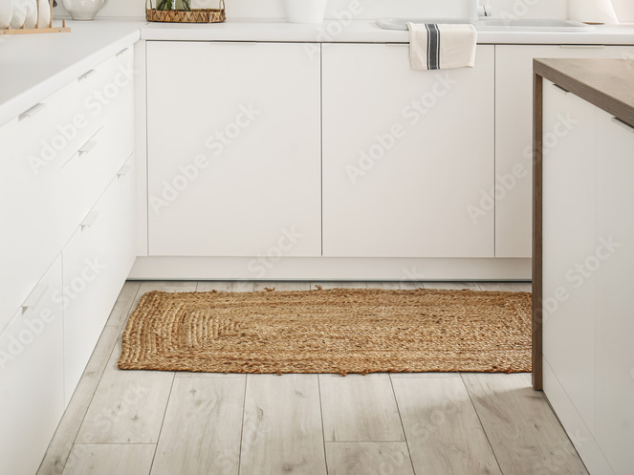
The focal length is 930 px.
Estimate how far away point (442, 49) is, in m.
3.102
